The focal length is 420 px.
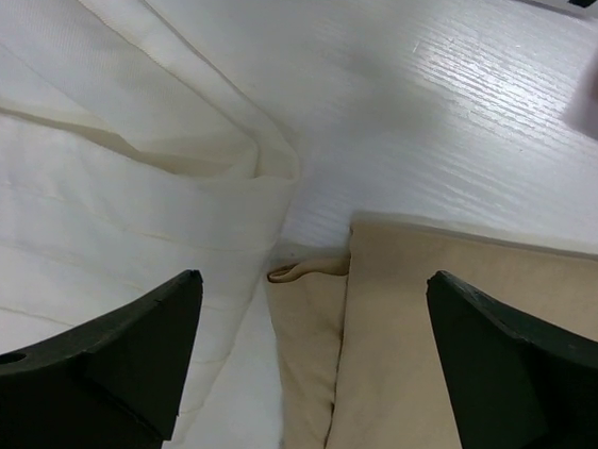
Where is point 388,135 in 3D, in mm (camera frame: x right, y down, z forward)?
(43, -43, 199)

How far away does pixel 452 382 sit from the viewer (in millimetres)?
121

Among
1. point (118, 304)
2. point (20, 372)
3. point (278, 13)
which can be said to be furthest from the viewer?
point (118, 304)

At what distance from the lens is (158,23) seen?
0.640 feet

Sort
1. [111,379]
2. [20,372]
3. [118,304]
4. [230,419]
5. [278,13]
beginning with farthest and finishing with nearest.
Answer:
1. [230,419]
2. [118,304]
3. [278,13]
4. [111,379]
5. [20,372]

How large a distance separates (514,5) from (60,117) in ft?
0.693

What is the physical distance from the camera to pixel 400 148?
7.90 inches

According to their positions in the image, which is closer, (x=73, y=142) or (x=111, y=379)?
(x=111, y=379)

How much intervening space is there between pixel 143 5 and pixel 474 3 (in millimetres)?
148

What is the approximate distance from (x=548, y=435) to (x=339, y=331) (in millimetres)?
160

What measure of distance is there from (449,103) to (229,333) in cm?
17.1

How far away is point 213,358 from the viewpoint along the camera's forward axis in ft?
0.816

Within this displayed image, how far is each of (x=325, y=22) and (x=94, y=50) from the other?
0.337ft

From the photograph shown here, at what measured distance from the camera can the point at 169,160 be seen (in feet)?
0.663

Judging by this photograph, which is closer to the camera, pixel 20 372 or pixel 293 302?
pixel 20 372

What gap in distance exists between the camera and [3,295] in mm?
238

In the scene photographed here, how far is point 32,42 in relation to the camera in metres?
0.182

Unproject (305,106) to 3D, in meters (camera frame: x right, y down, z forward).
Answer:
(0.004, -0.057, 0.202)

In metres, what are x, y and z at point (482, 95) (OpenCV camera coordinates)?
(0.083, -0.059, 0.184)

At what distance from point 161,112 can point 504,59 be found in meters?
0.157

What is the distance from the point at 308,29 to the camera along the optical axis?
7.41 inches

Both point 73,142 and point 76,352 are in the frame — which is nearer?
point 76,352

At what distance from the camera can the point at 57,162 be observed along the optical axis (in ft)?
0.673
